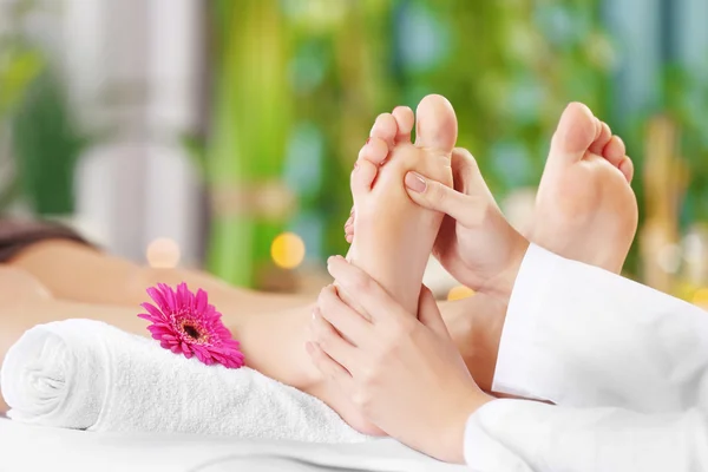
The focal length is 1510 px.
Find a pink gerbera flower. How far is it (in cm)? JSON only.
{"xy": [190, 326], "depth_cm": 102.5}
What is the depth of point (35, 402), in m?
0.933
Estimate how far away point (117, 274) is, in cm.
131.0
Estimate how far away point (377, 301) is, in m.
0.973
